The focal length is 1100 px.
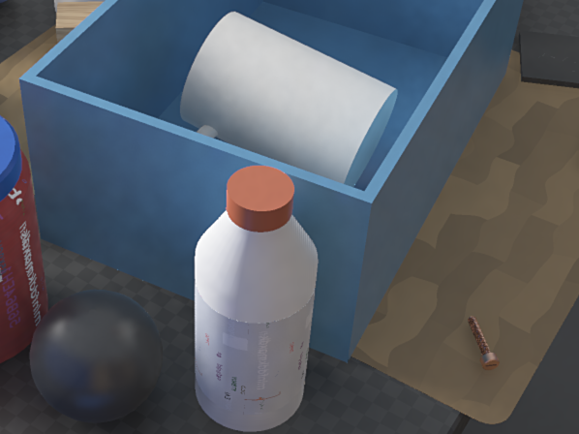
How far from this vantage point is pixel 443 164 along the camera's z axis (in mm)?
679

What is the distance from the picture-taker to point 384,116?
0.670 meters

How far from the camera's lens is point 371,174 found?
709 mm

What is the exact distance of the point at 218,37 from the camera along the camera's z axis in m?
0.648

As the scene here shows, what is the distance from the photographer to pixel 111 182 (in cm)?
59.2

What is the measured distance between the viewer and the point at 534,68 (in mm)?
801

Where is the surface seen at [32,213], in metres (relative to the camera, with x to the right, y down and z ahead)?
(-0.130, -0.002, 0.550)

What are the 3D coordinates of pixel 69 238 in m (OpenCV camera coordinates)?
(-0.130, 0.013, 0.642)

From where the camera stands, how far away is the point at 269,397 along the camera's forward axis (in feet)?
1.799

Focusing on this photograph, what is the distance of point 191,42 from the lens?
0.746 meters

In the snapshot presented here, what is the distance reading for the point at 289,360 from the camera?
53.5cm
